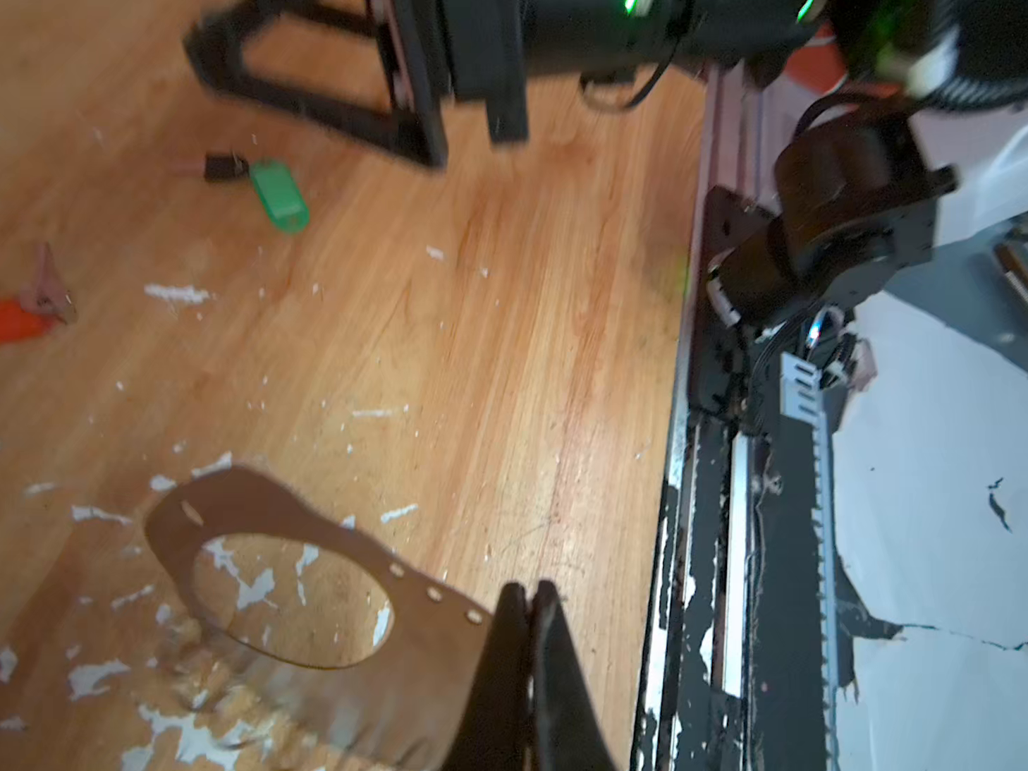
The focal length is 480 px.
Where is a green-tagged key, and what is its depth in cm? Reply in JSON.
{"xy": [288, 212], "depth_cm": 28.3}
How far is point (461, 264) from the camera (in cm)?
31.2
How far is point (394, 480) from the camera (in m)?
0.250
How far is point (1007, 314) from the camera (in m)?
0.497
